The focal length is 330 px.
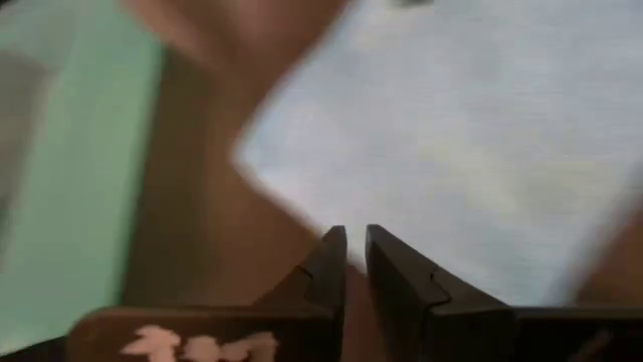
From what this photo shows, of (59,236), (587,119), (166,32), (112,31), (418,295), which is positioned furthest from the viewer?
(166,32)

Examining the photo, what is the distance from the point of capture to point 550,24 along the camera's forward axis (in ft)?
0.47

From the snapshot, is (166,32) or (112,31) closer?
(112,31)

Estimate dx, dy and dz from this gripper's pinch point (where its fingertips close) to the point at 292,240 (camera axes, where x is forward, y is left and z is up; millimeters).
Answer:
(66, 26, -12)

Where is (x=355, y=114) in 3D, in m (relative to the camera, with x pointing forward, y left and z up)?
(0.175, -0.018, 0.037)

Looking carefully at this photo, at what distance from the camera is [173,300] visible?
202 mm

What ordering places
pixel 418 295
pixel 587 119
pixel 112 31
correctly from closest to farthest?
pixel 418 295 → pixel 587 119 → pixel 112 31

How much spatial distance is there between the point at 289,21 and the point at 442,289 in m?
0.21

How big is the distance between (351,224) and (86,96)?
0.630 feet

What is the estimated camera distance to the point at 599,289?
4.54 inches

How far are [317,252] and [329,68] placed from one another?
0.14 metres

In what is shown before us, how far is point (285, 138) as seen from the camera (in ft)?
0.63

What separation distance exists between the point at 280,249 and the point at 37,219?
139mm

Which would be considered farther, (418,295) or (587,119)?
(587,119)

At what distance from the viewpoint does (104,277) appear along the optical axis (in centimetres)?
21.8

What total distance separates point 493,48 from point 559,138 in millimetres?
51

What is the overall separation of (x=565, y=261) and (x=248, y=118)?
0.18m

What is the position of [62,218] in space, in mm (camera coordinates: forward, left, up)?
(195, 157, -21)

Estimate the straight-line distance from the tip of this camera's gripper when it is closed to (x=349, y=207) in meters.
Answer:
0.06

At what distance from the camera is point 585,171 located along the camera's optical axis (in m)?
0.13

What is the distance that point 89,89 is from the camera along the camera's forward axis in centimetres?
21.3

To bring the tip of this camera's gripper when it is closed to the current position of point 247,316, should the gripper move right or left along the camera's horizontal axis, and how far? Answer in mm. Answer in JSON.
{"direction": "left", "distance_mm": 18}

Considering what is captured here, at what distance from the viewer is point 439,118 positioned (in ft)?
0.51

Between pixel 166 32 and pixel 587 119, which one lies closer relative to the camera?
pixel 587 119

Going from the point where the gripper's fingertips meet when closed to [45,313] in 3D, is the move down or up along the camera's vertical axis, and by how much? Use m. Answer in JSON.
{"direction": "down", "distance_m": 0.056}

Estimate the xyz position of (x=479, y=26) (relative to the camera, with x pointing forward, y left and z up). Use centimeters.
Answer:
(15.7, -7.7, 7.6)

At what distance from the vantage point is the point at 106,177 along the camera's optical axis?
0.732 ft
